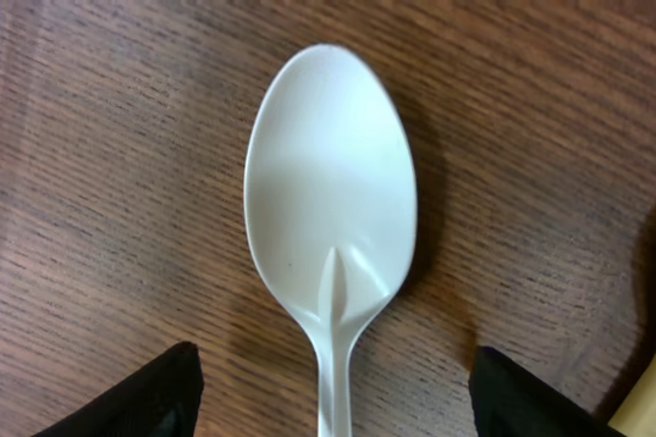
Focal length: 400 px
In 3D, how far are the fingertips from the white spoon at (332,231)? 0.034 m.
